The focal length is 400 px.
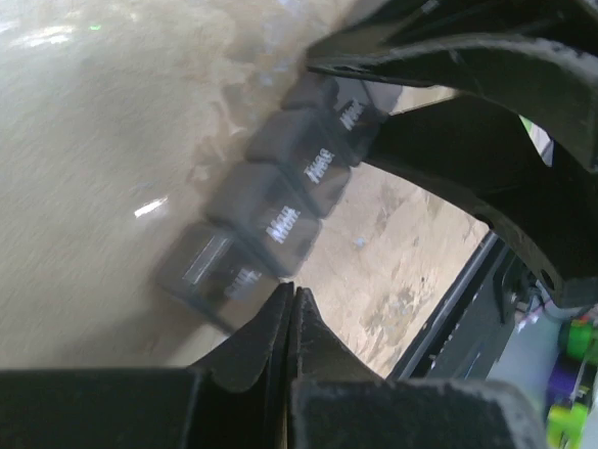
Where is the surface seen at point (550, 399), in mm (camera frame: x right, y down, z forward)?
(463, 322, 703)

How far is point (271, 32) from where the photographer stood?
15.8cm

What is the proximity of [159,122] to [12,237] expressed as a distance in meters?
0.053

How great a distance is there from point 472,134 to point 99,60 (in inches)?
5.35

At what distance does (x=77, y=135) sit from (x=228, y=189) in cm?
4.9

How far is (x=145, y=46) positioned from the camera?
4.89 inches

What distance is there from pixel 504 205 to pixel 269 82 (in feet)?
0.332

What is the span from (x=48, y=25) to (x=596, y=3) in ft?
0.425

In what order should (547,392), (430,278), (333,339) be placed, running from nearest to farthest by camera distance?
(333,339) → (430,278) → (547,392)

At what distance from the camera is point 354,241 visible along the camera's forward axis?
21.9 cm

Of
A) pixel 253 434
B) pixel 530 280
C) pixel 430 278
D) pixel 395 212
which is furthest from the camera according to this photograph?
pixel 530 280

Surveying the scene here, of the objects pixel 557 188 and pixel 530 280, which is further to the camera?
pixel 530 280

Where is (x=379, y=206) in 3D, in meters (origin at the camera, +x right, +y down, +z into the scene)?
(0.047, -0.011, 0.232)

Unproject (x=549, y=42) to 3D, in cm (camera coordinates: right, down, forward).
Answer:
(5.2, -3.8, 8.1)

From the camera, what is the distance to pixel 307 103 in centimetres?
15.2

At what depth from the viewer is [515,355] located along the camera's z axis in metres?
0.496

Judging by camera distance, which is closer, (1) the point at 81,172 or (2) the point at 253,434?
(2) the point at 253,434

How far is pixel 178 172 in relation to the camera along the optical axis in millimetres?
138

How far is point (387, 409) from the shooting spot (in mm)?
31

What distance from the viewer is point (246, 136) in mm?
157

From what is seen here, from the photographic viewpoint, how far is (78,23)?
0.363ft

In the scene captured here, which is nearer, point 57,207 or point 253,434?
point 253,434

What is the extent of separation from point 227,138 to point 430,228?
0.185 metres
